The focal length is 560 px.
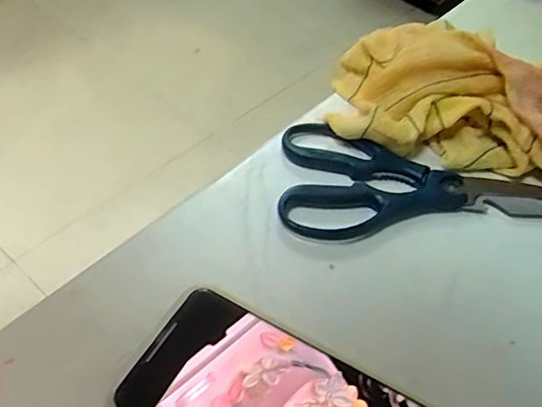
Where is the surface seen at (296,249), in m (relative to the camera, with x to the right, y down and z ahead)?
(0.015, 0.026, 0.311)

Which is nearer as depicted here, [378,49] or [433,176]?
[433,176]

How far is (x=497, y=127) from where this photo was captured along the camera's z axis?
35.3 cm

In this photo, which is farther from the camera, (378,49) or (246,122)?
(246,122)

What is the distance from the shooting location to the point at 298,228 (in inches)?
12.36

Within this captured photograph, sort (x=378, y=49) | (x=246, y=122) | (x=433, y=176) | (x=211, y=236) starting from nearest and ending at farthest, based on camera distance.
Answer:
(x=211, y=236)
(x=433, y=176)
(x=378, y=49)
(x=246, y=122)

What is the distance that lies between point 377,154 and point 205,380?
0.594 feet

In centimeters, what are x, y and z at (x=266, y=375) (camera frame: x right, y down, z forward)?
(-0.2, 7.9, 25.5)

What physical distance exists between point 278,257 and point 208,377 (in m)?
0.078

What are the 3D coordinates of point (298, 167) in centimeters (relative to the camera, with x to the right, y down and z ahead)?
(1.8, -2.3, 35.2)

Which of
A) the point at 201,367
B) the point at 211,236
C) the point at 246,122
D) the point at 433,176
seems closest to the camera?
the point at 201,367

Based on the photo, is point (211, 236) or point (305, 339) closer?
point (305, 339)

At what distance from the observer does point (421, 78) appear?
362mm

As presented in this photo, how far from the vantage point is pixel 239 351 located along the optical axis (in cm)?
26.1

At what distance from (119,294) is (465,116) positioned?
242 millimetres

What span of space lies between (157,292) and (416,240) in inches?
5.93

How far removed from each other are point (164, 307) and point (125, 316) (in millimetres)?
20

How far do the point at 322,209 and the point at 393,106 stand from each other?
0.096 meters

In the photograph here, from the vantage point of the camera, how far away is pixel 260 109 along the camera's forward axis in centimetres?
157.6

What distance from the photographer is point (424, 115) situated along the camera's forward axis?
35.8 centimetres

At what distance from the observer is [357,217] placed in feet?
1.051

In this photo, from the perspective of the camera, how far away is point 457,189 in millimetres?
344

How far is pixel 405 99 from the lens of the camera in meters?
0.366
